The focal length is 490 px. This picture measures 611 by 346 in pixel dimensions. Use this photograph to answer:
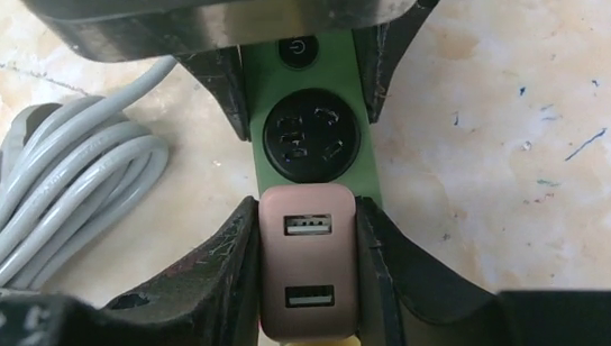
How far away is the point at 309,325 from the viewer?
12.3 centimetres

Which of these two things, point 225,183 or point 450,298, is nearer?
point 450,298

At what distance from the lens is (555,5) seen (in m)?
0.22

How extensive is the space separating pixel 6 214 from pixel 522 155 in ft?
0.71

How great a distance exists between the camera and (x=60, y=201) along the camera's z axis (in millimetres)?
185

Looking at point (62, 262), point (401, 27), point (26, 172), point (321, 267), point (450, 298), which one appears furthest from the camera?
point (62, 262)

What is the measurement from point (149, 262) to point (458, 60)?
168 mm

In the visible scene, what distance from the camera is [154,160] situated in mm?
209

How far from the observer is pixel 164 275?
91 mm

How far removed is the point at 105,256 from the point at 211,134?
72 millimetres

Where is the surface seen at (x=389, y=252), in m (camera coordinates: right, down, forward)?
(0.017, 0.016, 0.102)

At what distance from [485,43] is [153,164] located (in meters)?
0.16

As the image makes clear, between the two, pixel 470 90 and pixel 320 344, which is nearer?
pixel 320 344

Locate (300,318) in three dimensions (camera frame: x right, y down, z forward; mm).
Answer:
(-1, 36, 124)

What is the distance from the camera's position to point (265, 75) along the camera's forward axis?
0.606ft

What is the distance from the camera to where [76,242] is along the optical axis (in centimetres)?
21.0

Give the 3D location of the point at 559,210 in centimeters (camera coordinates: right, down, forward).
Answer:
(11.8, 1.7, 22.0)

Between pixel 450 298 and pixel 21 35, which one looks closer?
pixel 450 298

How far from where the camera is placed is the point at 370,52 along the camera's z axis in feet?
0.51

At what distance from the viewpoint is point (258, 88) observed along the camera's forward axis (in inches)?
7.29

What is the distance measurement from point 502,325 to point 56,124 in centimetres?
18.6

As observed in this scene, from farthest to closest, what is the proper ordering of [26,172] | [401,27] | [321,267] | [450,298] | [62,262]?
[62,262], [26,172], [401,27], [321,267], [450,298]

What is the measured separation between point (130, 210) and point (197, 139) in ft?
0.14
